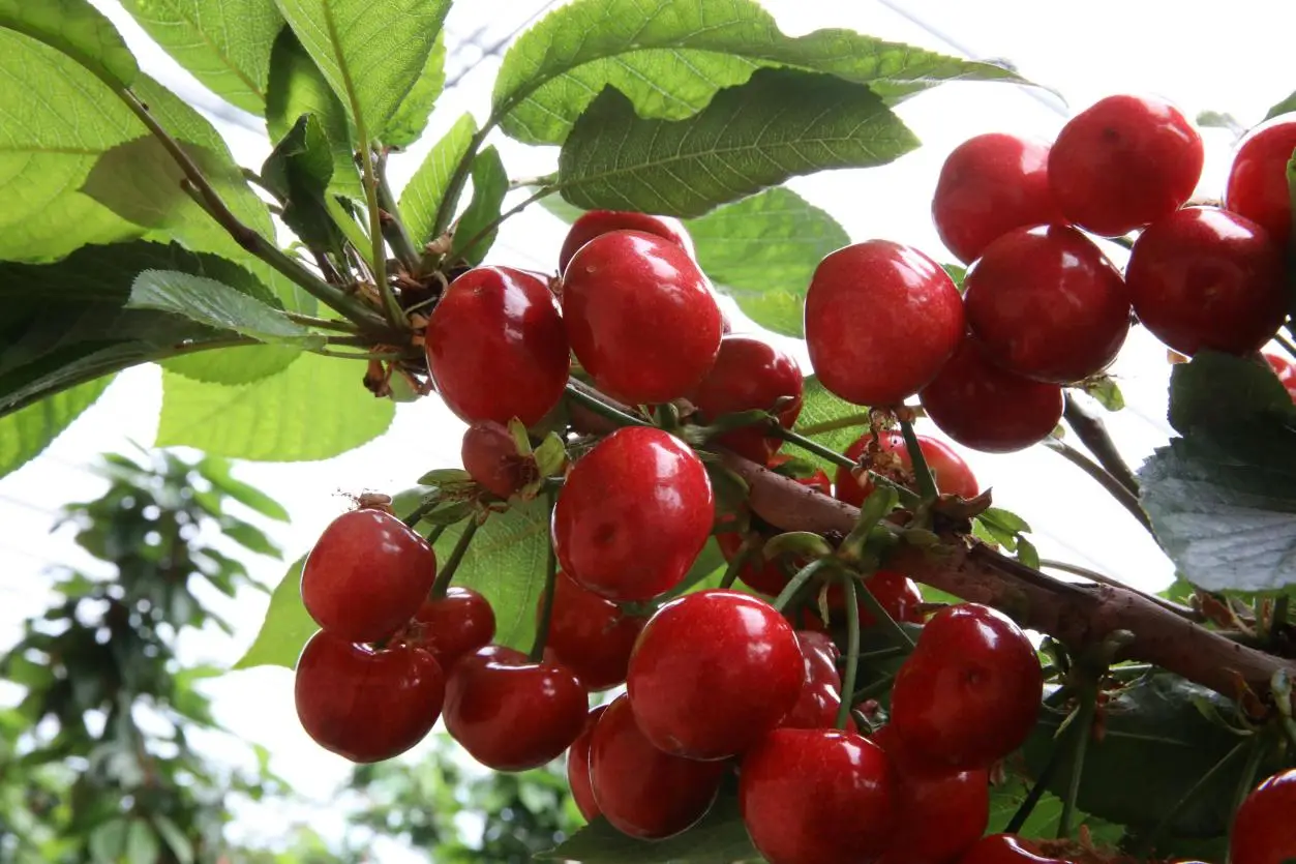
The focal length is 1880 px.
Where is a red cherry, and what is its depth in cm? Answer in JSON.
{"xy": [633, 515], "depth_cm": 23.9}
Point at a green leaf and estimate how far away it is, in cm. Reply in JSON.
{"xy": [725, 144], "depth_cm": 29.6}
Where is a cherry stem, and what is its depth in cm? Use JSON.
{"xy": [546, 599], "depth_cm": 29.5}
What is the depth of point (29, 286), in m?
0.30
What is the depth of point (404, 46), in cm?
29.7
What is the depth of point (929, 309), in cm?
25.4
